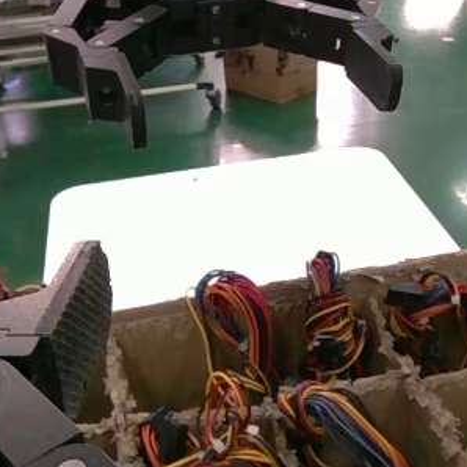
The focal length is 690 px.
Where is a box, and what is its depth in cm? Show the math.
Position in the image: (268, 74)
Opposite edges: (224, 63), (315, 86)
Apparent span = sqrt((315 - 224)^2 + (86 - 63)^2) = 94 px
Physical span ≈ 47.9 cm
Distance = focal length * physical span / apparent span = 690 * 47.9 / 94 = 351.6 cm
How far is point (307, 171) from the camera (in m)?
1.17
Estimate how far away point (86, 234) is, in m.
1.03
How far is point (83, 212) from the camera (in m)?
1.09
